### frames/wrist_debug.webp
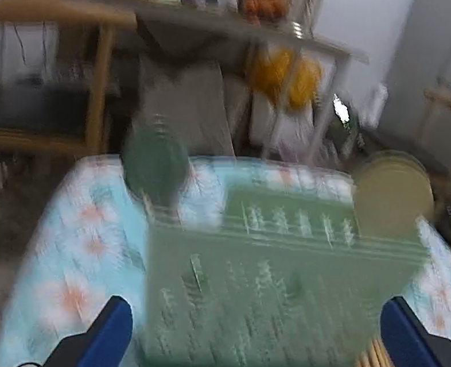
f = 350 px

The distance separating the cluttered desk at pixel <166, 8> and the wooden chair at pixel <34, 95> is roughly 0.441m.
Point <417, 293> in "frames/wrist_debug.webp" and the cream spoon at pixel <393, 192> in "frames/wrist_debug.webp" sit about 0.222m from each other.
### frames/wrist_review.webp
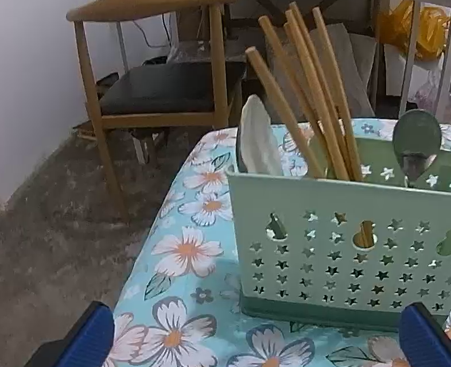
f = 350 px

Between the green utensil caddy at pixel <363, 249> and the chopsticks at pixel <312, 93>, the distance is 0.111m.
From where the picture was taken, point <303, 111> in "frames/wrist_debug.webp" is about 1.968m away.
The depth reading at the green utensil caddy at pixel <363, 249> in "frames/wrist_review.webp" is 0.221m.
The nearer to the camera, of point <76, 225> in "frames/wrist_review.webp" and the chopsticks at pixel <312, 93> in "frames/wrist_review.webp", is the chopsticks at pixel <312, 93> in "frames/wrist_review.webp".
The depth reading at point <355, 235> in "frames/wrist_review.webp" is 0.219m.
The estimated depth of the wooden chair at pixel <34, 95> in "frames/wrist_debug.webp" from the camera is 0.890m.
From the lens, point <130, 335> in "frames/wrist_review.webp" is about 0.268m away.
